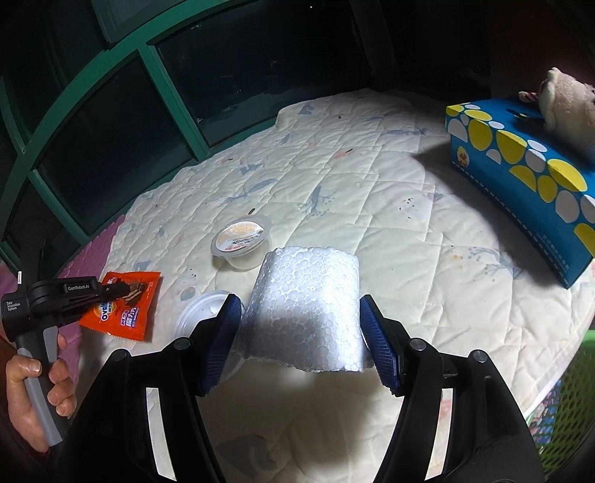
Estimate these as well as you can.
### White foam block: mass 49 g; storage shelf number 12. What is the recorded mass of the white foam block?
49 g

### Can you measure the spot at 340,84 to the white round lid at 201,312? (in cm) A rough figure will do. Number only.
70

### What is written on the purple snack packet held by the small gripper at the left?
The packet is orange, and it reads "Oreo".

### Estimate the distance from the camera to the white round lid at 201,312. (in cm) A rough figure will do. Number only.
22

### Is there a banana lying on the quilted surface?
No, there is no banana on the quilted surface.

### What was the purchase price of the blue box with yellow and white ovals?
The price of the box cannot be determined from the photo.

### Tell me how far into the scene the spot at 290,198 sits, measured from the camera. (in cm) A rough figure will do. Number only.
31

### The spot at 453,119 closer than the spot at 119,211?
yes

